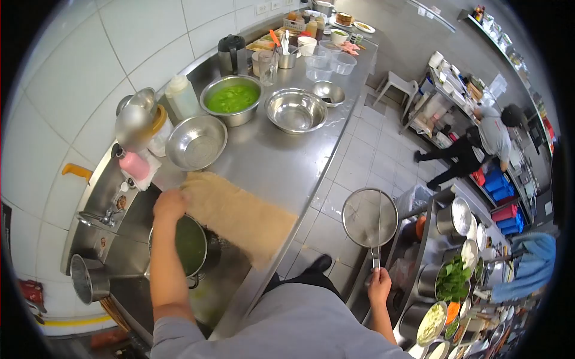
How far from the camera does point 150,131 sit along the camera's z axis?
458mm

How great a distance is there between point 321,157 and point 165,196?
1.703 feet

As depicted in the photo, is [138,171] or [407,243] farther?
[407,243]

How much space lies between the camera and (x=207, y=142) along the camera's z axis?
0.638 m

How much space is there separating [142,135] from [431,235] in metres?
1.225

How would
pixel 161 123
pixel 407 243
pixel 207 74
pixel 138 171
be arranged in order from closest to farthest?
pixel 161 123 → pixel 138 171 → pixel 207 74 → pixel 407 243

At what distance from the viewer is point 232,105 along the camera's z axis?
64.6cm

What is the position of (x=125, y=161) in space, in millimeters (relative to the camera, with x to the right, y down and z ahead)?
(-549, -71, 462)

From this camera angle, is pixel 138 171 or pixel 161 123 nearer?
pixel 161 123

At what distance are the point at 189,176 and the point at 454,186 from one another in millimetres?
1128

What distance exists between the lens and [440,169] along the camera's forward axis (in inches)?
72.01

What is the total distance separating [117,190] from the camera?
0.533 metres

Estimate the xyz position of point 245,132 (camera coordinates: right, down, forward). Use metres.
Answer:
(-0.159, -0.202, 0.723)

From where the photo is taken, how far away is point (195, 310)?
69.8 centimetres

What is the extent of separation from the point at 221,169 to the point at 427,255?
37.93 inches

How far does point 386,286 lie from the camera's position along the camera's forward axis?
426mm

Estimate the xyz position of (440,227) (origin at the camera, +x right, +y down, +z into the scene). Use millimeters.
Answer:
(770, 225, 639)

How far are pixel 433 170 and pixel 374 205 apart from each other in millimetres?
2151

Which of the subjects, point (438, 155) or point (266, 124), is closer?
point (266, 124)

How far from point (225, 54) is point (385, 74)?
266.6 centimetres

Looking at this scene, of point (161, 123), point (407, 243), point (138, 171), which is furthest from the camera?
point (407, 243)

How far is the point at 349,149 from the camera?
1.778m

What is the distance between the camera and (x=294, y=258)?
1.365m
